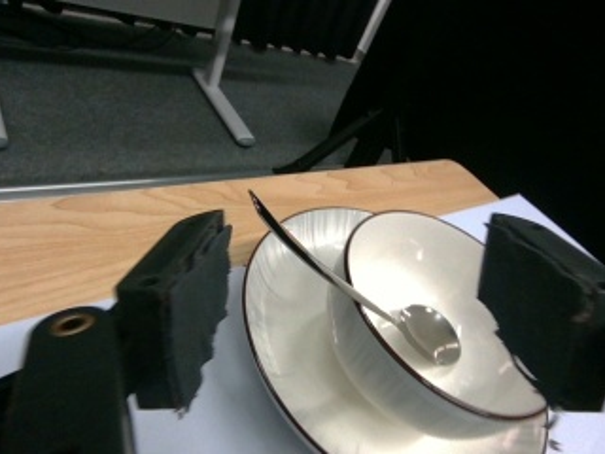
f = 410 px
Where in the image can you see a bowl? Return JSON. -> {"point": [428, 256]}
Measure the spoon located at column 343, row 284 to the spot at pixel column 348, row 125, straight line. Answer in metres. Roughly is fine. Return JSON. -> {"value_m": 1.4}
